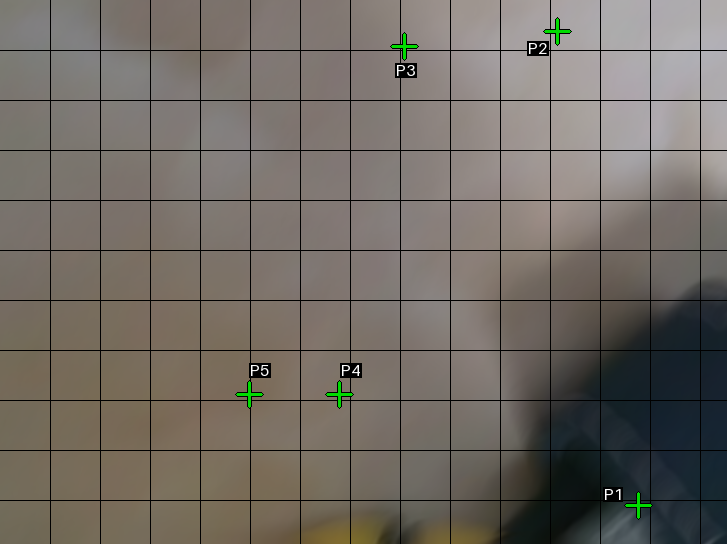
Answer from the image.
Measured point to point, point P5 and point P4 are 9 mm apart.
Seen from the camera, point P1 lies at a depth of 82 mm.
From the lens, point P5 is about 84 mm away.
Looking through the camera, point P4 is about 88 mm away.
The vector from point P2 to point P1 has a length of 42 mm.
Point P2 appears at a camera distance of 87 mm.
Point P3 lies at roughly 81 mm from the camera.
